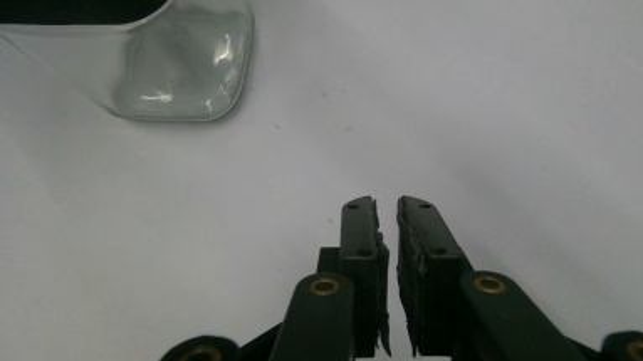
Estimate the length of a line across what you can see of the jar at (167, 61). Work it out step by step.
True size ≈ 11.1 cm
Opposite edges: (39, 61), (247, 61)
Size in the image = 247 - 39 = 208 px
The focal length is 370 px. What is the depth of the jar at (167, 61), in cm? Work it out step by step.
Distance = focal length * true size / size in the image = 370 * 11.1 / 208 = 19.7 cm
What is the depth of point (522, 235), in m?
0.15
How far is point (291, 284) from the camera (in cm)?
15.3
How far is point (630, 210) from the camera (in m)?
0.16
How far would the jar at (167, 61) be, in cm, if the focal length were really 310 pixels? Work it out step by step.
Distance = focal length * true size / size in the image = 310 * 11.1 / 208 = 16.5 cm
